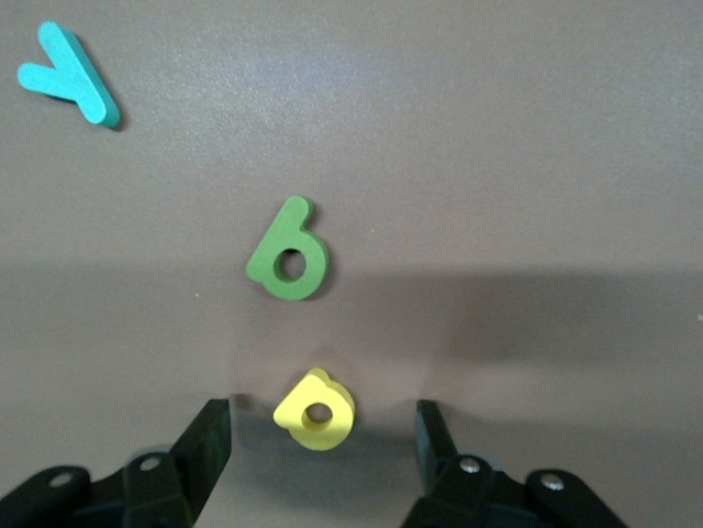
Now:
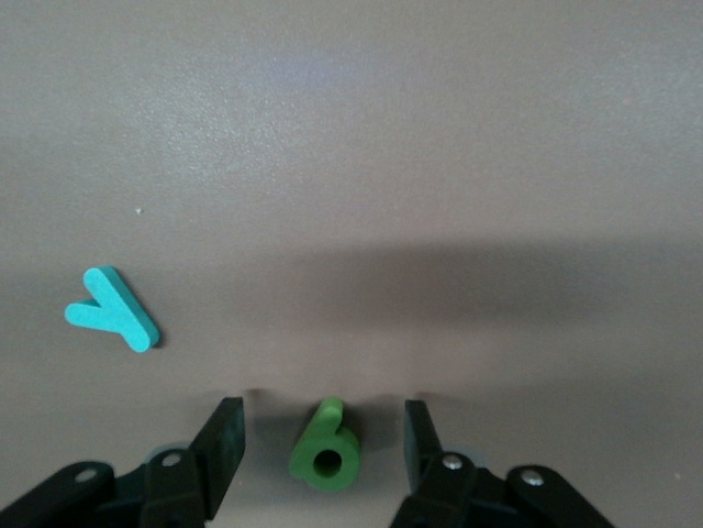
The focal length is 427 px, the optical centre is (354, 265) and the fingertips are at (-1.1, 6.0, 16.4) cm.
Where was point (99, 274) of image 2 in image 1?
[56, 31]
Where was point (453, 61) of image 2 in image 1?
out of view
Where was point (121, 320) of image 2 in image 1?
[77, 85]
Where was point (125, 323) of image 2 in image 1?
[81, 89]
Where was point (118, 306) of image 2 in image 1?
[74, 68]
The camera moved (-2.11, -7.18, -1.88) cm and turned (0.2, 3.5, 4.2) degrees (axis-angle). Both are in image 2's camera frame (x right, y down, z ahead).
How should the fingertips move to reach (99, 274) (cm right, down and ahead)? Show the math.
Match in image 1: (56, 31)
Lens distortion: small
Without the rotation = (56, 31) rotated by (-0.2, -3.5, -4.2) degrees = (-1, 46)
Shift in y = 46 − 274 = -228 px
Pixels from centre = 46 − 265 = -219 px
Depth = (focal length × move down − pixels from centre × move ahead) ÷ shift = (427 × (-7.18) − (-219) × (-1.88)) ÷ (-228) = (-3065.86 − 411.72) ÷ (-228) = -3477.58 ÷ (-228) = 15.3 cm
Right of the camera = (x − centre x) × depth ÷ focal length = (99 − 354) × 15.3 ÷ 427 = -9.1 cm
Down from the camera = (y − centre y) × depth ÷ focal length = (274 − 265) × 15.3 ÷ 427 = 0.3 cm
Offset = (right, down, depth) − fingertips = (-9.1, 0.3, 15.3) − (-1.1, 6.0, 16.4) = (-8.0, -5.7, -1.1) cm
Is that point where the fingertips would close? no
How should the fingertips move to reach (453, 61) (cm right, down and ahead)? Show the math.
Match in image 1: out of view, so can't triangulate
Estimated depth ≈ 14.4 cm
Right of the camera = (x − centre x) × depth ÷ focal length = (453 − 354) × 14.4 ÷ 427 = 3.3 cm
Down from the camera = (y − centre y) × depth ÷ focal length = (61 − 265) × 14.4 ÷ 427 = -6.9 cm
Offset = (right, down, depth) − fingertips = (3.3, -6.9, 14.4) − (-1.1, 6.0, 16.4) = (4.4, -12.9, -2.0) cm
Is that point where the fingertips would close? no
